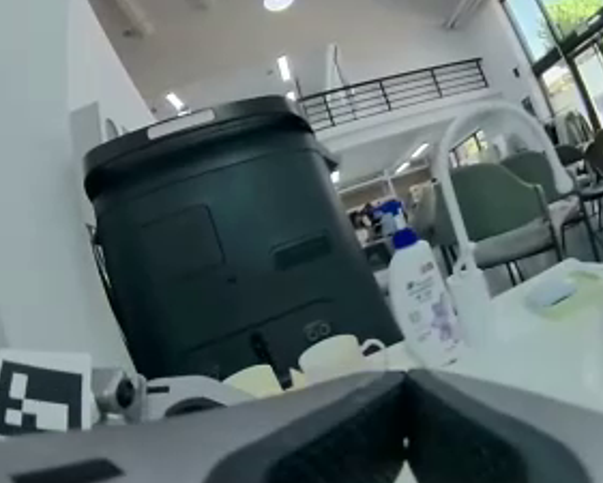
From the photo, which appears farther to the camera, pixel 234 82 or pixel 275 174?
pixel 234 82

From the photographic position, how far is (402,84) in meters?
5.357

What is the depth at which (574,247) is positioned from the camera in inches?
62.16

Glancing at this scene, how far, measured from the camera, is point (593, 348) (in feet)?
1.164

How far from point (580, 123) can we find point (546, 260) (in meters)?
4.136

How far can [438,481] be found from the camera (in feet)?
0.282

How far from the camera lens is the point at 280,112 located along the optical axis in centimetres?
64.3

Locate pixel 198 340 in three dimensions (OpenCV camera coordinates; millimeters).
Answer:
(-203, 189, 647)

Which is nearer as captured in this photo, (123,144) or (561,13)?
(123,144)

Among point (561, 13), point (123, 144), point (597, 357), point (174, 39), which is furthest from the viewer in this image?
point (174, 39)

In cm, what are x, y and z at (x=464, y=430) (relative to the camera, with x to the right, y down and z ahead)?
(3.9, 5.2, 7.3)

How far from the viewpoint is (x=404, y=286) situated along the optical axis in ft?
1.397

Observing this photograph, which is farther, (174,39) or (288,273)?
(174,39)

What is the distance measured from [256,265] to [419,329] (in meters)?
0.345

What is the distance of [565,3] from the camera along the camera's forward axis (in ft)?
10.173

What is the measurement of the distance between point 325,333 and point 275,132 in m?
0.432

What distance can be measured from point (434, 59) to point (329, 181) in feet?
20.139

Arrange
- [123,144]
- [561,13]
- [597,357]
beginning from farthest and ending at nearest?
[561,13] → [123,144] → [597,357]

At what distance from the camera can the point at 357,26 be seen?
16.783ft

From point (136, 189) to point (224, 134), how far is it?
0.684 feet

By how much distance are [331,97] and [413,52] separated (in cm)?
183.7

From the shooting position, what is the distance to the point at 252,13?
16.311 ft

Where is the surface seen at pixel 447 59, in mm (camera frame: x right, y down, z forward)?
(2682, -3615, 5260)
